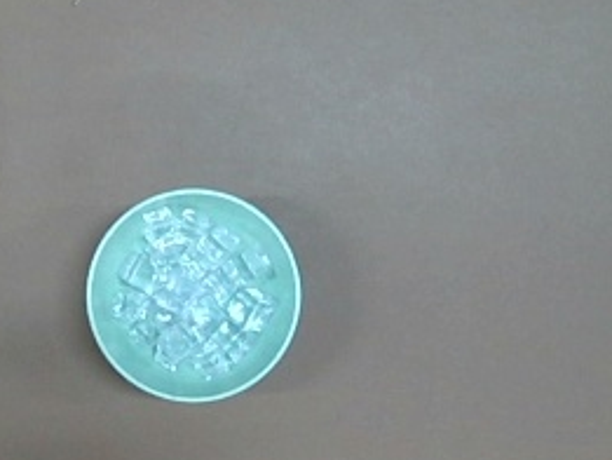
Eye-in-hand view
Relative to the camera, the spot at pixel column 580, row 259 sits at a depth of 648 mm.
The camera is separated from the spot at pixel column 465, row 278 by 639 mm.
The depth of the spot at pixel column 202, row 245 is 592 mm.
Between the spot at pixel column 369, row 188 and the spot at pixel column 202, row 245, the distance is 120 mm.
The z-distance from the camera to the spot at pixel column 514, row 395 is 647 mm.
